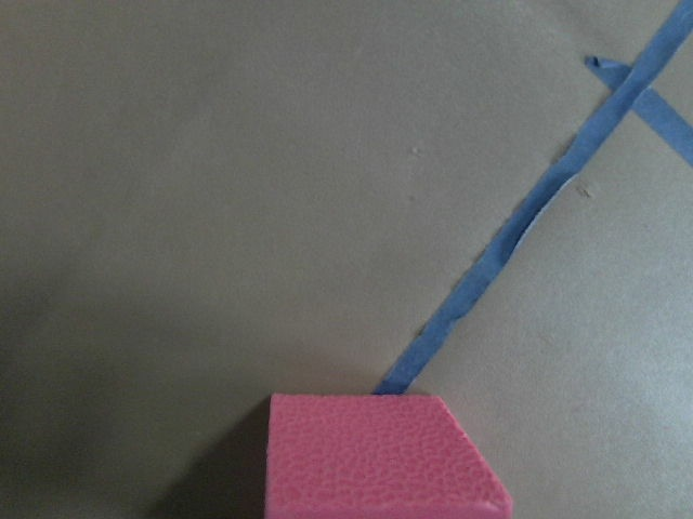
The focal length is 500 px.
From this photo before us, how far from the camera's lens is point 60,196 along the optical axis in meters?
0.157

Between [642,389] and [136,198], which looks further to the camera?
[642,389]

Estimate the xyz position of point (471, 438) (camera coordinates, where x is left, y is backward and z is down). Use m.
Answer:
(-0.047, -0.189, 0.068)

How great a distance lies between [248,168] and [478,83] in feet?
0.268

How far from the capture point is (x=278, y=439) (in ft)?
0.478

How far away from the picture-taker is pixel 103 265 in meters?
0.162

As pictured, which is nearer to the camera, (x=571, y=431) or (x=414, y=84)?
(x=414, y=84)

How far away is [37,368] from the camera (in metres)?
0.164

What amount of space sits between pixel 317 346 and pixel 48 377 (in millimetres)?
90

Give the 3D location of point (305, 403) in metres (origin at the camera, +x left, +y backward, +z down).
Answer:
(0.014, -0.169, 0.049)

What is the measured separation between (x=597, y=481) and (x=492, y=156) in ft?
0.448

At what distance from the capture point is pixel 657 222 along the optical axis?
0.185 metres

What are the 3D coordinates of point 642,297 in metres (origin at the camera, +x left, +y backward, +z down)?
(-0.111, -0.189, 0.015)

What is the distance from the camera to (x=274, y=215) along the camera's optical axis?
16.7cm

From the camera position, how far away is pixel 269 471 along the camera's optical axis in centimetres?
13.1

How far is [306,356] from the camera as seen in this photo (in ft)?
0.577

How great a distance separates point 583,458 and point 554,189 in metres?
0.107

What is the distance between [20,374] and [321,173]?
119 mm

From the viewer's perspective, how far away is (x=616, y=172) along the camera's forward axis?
0.589ft

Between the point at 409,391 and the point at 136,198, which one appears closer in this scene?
the point at 136,198

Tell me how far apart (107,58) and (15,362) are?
0.335 ft
